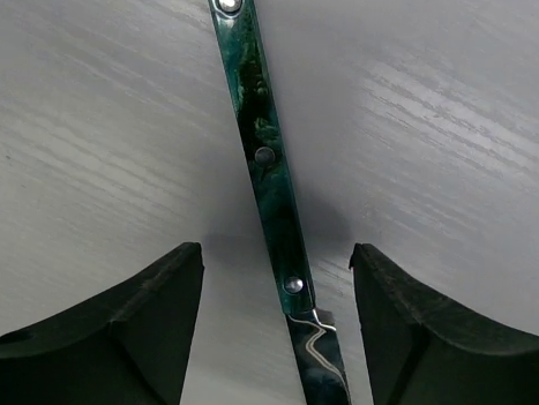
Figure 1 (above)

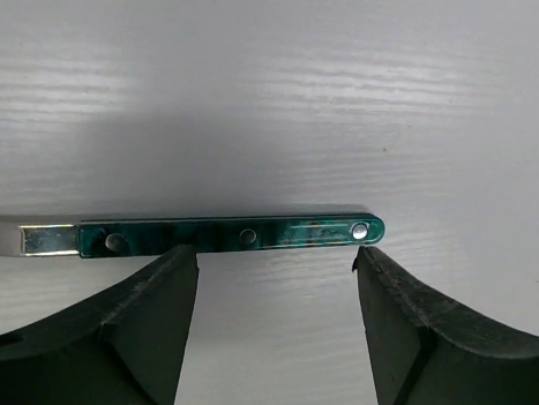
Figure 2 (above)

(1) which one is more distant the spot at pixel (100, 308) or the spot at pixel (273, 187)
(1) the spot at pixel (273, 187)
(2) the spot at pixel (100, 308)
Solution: (1) the spot at pixel (273, 187)
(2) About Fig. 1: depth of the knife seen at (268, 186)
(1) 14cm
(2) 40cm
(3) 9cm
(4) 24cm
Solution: (1) 14cm
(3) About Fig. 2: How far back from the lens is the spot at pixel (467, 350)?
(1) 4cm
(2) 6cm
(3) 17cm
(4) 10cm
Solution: (2) 6cm
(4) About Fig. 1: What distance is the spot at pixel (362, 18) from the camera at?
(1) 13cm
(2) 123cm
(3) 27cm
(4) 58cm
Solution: (1) 13cm
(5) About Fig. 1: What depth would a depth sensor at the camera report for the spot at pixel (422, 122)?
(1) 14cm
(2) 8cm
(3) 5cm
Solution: (1) 14cm
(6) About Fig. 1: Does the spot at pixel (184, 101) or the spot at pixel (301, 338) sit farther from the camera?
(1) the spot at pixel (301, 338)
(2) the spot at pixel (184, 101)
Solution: (1) the spot at pixel (301, 338)
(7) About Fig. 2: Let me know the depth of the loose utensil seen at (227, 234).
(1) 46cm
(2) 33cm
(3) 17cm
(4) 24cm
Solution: (3) 17cm
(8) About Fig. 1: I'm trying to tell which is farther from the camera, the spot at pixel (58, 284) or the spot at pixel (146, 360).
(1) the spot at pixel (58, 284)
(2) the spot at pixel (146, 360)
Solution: (1) the spot at pixel (58, 284)
